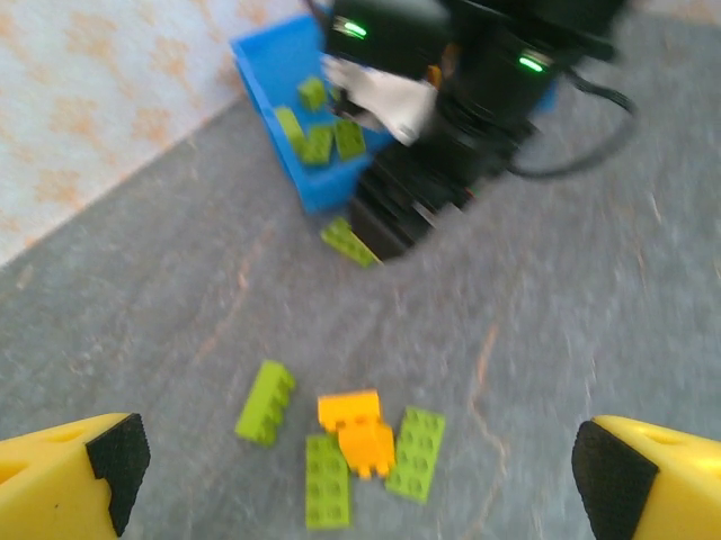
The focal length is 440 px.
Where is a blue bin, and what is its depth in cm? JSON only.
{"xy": [276, 56], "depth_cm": 56.1}
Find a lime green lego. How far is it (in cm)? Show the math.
Position in the image: (261, 416)
Opposite edges: (252, 440), (280, 364)
Apparent span = sqrt((280 - 252)**2 + (440 - 364)**2) = 81 px
Real span ~ 6.3 cm
Depth = focal length * real span / apparent span = 440 * 6.3 / 81 = 34.2 cm
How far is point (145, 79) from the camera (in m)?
0.572
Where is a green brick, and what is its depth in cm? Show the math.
Position in the image: (327, 467)
Opposite edges: (306, 482), (349, 482)
Apparent span = 349 - 306 = 43 px
Real span ~ 3.3 cm
Depth = focal length * real span / apparent span = 440 * 3.3 / 43 = 33.8 cm
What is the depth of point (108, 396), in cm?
42.4
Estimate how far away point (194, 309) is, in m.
0.464
